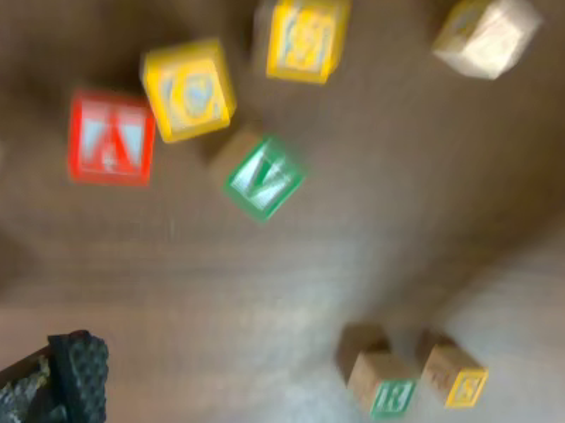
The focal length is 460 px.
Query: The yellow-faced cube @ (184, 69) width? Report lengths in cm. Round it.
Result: 3
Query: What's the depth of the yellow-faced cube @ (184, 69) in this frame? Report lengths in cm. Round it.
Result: 18
